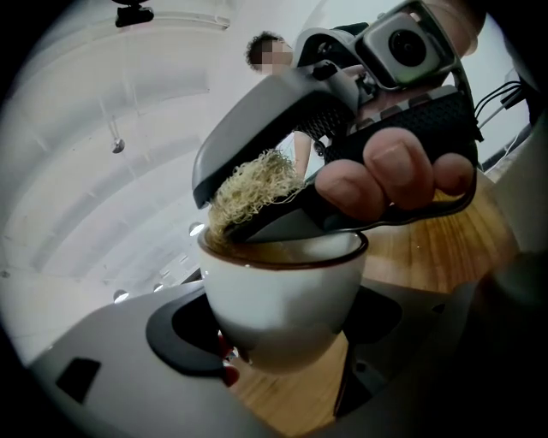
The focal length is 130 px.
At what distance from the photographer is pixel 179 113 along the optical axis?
1766 mm

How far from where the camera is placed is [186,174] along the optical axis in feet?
10.056

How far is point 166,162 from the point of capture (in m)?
2.346

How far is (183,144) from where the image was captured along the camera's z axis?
2.409 m

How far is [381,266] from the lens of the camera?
0.769ft

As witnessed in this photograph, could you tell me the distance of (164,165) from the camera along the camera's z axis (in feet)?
7.695
